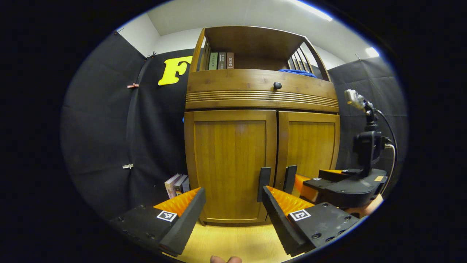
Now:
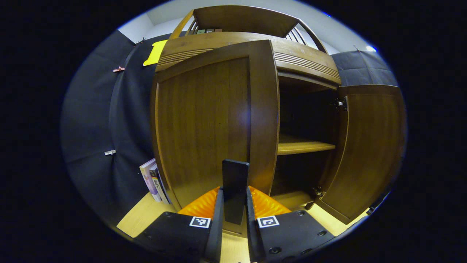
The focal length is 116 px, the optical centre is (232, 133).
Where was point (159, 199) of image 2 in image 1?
hidden
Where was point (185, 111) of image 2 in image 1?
[221, 149]
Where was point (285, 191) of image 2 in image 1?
hidden
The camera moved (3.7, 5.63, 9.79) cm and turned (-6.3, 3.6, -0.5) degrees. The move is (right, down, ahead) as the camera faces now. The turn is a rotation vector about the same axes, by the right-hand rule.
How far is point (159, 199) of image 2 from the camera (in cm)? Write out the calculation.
Match in image 1: hidden, so can't triangulate
Depth by eye ≈ 43.6 cm
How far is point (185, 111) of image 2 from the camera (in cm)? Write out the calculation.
Match in image 1: (221, 149)
Lens distortion: too large to triangulate
Depth by eye ≈ 19.0 cm
